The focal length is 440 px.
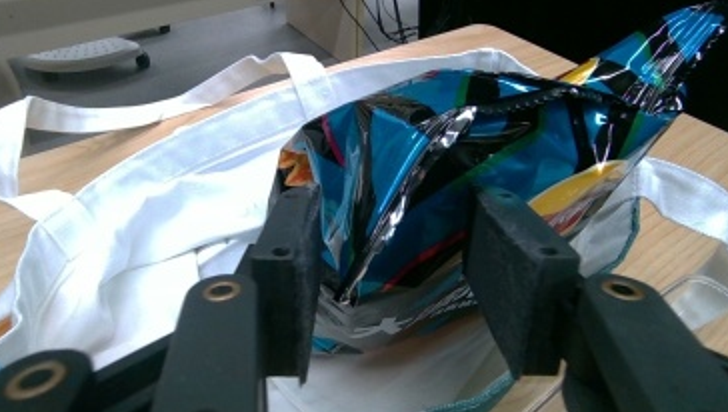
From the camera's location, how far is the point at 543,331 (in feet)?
0.250

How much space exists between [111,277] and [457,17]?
1.414m

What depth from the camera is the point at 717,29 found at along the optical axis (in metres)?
0.136

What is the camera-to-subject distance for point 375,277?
0.098 metres

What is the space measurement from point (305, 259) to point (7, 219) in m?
0.349

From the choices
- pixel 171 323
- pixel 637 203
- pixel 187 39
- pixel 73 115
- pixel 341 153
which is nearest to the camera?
pixel 341 153

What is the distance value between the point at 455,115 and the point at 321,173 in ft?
0.145

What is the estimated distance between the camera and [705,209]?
19.8 centimetres

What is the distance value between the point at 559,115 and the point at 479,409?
8.8 centimetres

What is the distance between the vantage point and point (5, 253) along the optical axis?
29.2cm

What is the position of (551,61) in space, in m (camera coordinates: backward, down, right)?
(-0.520, -0.174, 0.223)

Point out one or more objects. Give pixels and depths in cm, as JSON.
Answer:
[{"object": "shiny blue snack bag", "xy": [483, 143], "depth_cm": 9.0}]

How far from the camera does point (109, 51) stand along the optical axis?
61.70 inches

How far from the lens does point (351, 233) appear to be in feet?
0.315

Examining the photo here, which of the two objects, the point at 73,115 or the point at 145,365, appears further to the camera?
the point at 73,115

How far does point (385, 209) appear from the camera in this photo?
0.090m

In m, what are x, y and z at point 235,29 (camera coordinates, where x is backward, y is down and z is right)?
(-1.969, -0.823, -0.600)

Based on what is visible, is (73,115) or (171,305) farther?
(73,115)
